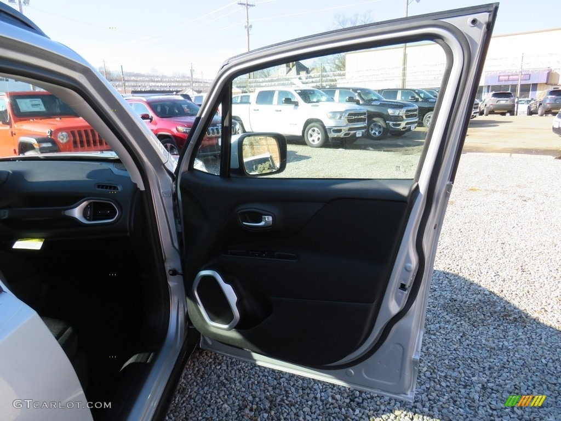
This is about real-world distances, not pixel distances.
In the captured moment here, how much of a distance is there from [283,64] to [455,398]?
2101mm

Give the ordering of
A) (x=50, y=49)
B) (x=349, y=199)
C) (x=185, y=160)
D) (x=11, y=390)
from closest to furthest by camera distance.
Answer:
(x=11, y=390) → (x=50, y=49) → (x=349, y=199) → (x=185, y=160)

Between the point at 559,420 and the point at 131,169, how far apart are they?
2.62 m

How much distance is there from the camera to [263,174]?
1.95 meters

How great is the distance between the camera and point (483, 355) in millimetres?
2736

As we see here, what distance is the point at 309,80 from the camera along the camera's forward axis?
1.77 meters

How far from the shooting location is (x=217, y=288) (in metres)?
1.91

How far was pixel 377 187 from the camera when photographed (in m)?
1.66

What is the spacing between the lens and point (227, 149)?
1.98m

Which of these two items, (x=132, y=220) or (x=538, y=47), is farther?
(x=538, y=47)

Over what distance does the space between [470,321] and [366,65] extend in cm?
237

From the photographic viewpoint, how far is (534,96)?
1484 inches

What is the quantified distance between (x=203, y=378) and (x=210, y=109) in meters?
1.66

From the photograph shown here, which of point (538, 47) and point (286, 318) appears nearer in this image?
point (286, 318)

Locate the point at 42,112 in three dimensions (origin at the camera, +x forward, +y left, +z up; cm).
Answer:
(573, 340, 140)

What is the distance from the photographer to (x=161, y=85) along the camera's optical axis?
1700 inches

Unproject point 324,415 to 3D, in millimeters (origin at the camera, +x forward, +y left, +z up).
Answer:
(2258, -249, -1154)

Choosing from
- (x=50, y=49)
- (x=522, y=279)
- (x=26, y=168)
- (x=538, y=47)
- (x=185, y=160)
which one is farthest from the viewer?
(x=538, y=47)

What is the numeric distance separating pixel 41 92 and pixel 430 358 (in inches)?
197

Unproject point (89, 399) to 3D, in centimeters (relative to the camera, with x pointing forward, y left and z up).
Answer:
(182, 87, -86)

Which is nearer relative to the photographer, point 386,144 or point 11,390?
point 11,390

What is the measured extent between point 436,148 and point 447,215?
4648 millimetres

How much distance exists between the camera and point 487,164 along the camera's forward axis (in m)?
9.63
